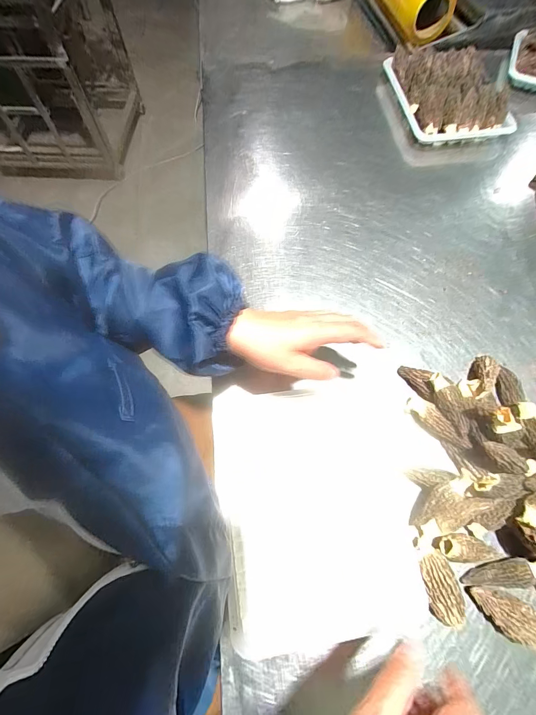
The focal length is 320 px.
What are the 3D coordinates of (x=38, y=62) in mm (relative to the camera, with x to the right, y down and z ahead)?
(-857, -1101, 1195)

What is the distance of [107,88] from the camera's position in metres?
1.794

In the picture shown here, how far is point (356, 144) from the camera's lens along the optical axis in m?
0.648

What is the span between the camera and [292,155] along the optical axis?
625 millimetres

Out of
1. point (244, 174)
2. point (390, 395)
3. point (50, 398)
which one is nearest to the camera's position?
point (50, 398)

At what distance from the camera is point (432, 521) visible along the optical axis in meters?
0.365

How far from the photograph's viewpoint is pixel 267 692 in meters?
0.324

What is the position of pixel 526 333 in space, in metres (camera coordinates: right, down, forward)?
(0.386, -0.036, 0.480)

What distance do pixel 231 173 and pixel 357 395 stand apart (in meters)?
0.487

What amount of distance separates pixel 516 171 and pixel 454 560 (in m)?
0.699

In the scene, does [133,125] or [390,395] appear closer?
[390,395]

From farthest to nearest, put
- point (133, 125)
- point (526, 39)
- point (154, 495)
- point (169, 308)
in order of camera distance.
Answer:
1. point (133, 125)
2. point (526, 39)
3. point (169, 308)
4. point (154, 495)

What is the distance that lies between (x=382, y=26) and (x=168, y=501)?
4.279 feet

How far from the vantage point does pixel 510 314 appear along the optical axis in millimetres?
498

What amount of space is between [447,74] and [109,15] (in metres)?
2.073

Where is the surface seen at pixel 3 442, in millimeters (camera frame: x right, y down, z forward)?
(-116, 37, 141)

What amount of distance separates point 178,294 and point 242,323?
0.071m

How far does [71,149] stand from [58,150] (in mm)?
63

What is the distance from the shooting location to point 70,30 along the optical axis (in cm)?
175.8

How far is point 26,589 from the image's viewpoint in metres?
0.145

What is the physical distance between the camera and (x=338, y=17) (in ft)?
3.467

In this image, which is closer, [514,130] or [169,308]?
[169,308]

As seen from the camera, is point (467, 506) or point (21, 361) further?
point (467, 506)
